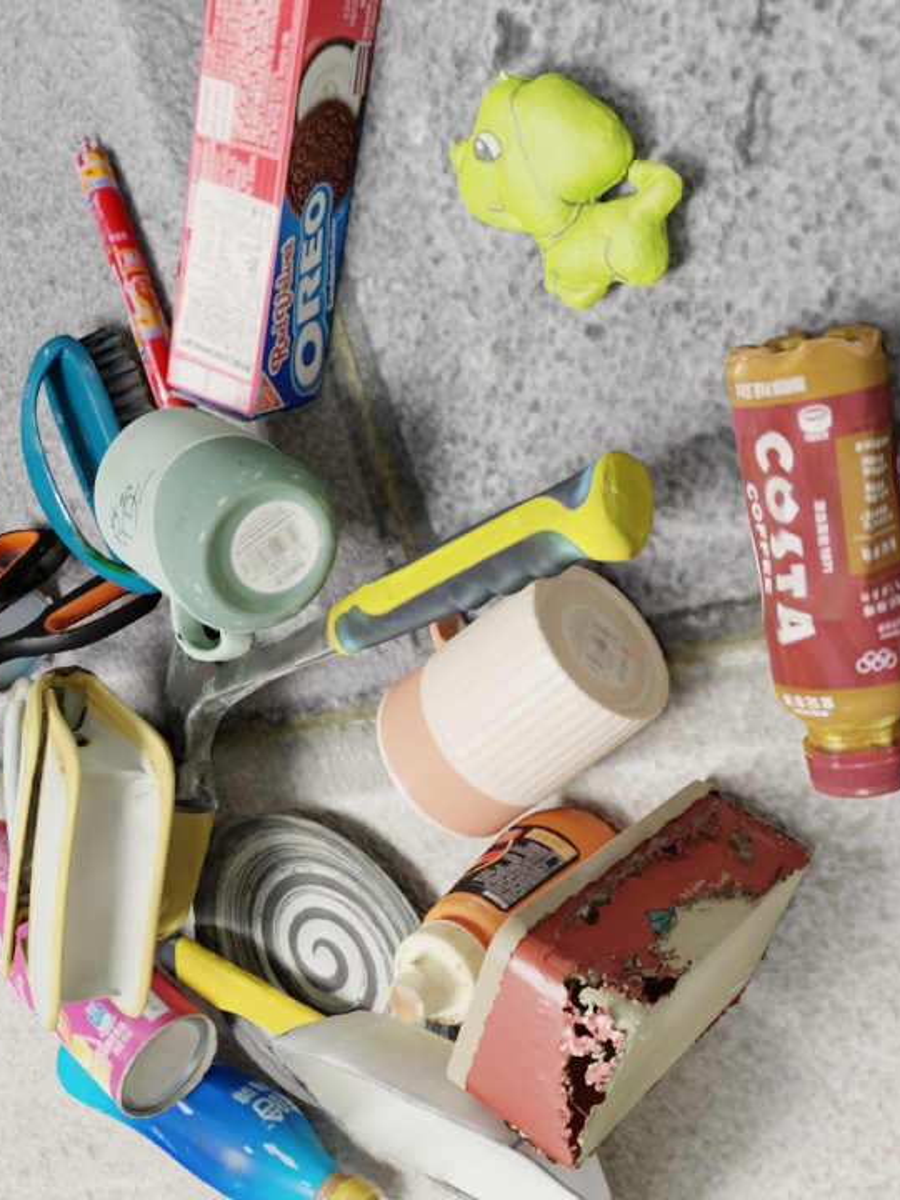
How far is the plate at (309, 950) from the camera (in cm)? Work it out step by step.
Edge pixels: (204, 865), (386, 1012)
Real size ≈ 12.8 cm
Apparent size = √((386 - 204)² + (1012 - 865)²) = 234 px
Focal length ≈ 1530 px
Depth = focal length × real size / apparent size = 1530 × 12.8 / 234 = 83.7 cm
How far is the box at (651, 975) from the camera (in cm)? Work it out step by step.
Edge pixels: (757, 817), (485, 1106)
Real size ≈ 15.8 cm
Apparent size = √((757 - 485)² + (1106 - 817)²) = 397 px
Depth = focal length × real size / apparent size = 1530 × 15.8 / 397 = 60.9 cm
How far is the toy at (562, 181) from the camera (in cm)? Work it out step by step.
Edge pixels: (482, 98), (665, 273)
Real size ≈ 10.2 cm
Apparent size = √((665 - 482)² + (273 - 98)²) = 253 px
Depth = focal length × real size / apparent size = 1530 × 10.2 / 253 = 61.7 cm
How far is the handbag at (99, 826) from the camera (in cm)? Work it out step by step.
Edge pixels: (53, 669), (53, 1026)
Real size ≈ 19.1 cm
Apparent size = 1026 - 669 = 357 px
Depth = focal length × real size / apparent size = 1530 × 19.1 / 357 = 81.9 cm
